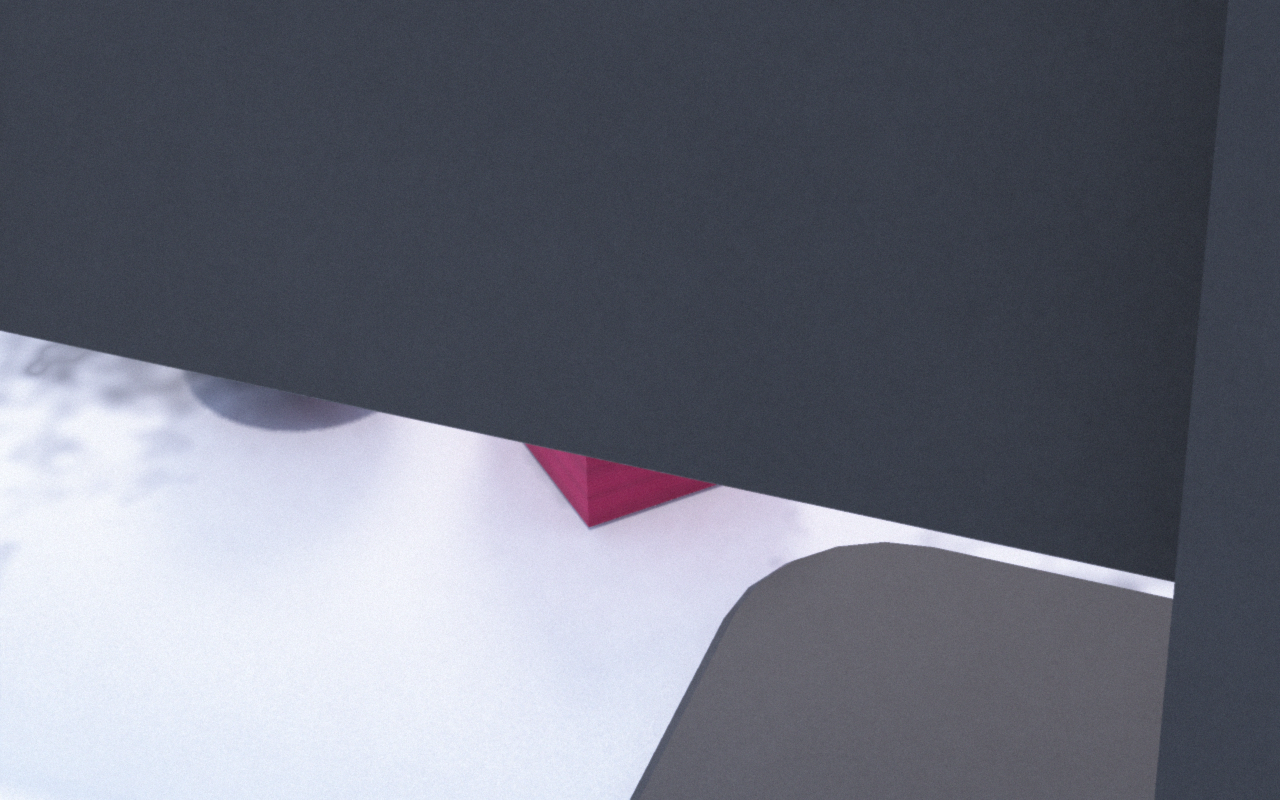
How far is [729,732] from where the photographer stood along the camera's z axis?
0.515 meters

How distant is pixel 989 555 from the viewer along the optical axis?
559 mm

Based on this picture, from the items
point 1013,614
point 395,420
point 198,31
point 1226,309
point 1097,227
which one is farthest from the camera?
point 395,420

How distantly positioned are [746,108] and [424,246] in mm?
49

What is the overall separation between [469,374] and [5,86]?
0.066 metres

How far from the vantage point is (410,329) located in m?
0.437

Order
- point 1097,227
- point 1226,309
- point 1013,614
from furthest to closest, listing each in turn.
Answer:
1. point 1013,614
2. point 1097,227
3. point 1226,309

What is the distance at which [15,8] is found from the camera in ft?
1.404

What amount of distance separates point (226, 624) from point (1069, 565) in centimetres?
13.0

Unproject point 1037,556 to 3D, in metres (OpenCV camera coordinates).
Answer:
(0.062, 0.024, 0.559)

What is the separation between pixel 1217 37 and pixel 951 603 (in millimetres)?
177

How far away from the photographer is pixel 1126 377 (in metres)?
0.403

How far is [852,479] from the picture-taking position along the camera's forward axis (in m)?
0.426

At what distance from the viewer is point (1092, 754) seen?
0.509 m

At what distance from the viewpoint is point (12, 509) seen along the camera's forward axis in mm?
573

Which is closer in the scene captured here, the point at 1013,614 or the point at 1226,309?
the point at 1226,309

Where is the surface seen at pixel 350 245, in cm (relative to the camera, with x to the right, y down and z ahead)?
(-3.5, -1.9, 43.2)

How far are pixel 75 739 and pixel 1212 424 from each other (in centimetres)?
22.0

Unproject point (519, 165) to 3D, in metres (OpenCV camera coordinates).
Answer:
(-0.014, -0.027, 0.415)

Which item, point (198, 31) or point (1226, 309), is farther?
point (198, 31)

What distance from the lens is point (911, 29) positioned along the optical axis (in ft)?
1.264

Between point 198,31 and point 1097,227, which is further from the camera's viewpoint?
point 198,31

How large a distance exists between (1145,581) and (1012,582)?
0.026 meters
